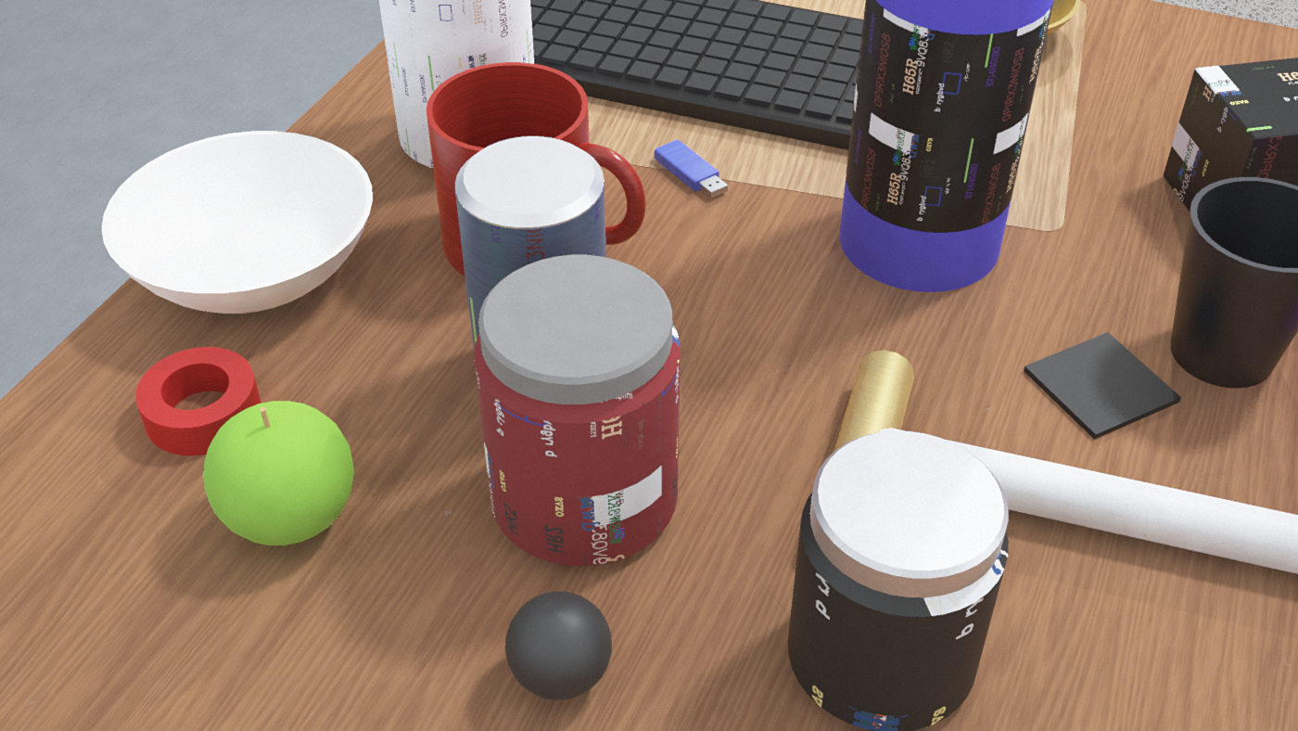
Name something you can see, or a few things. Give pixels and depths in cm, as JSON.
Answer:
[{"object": "tile", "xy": [1101, 385], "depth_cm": 71.3}, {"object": "jar", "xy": [897, 580], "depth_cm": 51.0}]

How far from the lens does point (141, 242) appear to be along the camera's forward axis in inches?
30.17

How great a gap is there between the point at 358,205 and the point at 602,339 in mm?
255

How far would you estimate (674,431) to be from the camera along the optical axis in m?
0.613

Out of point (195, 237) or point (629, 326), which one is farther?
point (195, 237)

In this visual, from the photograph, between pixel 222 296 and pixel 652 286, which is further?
pixel 222 296

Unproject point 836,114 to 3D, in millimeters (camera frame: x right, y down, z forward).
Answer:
(112, -150, 865)

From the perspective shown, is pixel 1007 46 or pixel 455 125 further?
pixel 455 125

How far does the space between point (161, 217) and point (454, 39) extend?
0.186 metres

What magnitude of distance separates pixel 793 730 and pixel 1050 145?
1.445 feet

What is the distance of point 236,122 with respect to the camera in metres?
2.251

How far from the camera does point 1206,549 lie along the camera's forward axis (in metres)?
0.630

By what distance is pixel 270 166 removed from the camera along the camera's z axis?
808 mm

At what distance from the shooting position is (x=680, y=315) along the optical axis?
75.6 cm

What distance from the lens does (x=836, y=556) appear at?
52.1 cm

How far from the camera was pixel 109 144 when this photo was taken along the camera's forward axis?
221.0 cm

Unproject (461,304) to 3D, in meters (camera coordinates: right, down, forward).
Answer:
(-0.099, -0.032, 0.763)

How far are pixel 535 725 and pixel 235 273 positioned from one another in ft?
1.075
